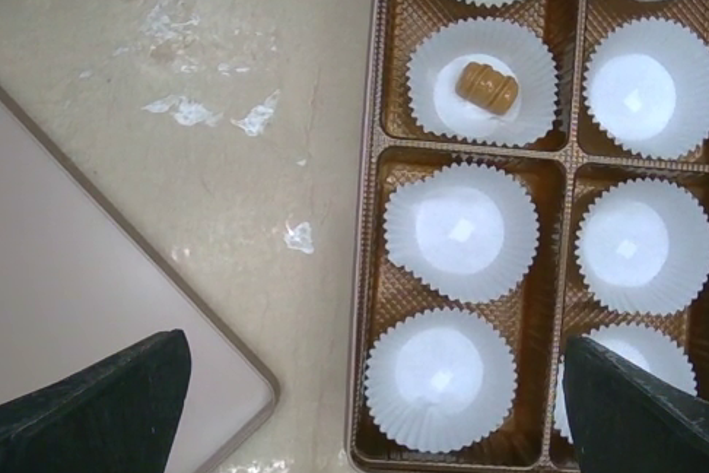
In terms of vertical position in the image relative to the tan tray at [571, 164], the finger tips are further down.
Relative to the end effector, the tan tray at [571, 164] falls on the right.
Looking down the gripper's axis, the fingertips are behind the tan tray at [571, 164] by 151 mm.
